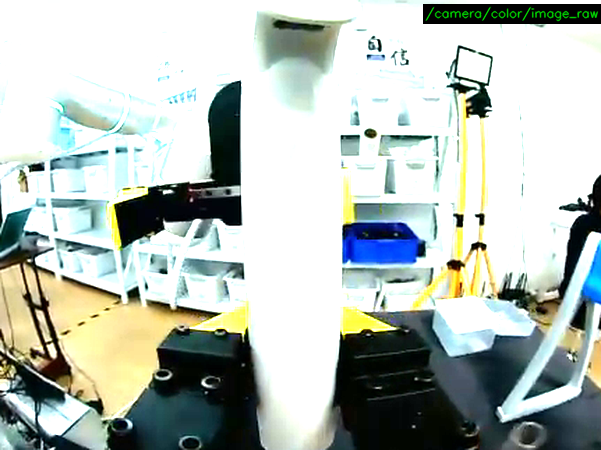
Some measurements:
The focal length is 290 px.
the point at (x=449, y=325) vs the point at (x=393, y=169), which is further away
point at (x=393, y=169)
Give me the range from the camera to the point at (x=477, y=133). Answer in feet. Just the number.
6.5
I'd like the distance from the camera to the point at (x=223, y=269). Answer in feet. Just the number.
7.4
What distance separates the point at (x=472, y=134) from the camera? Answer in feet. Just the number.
6.6
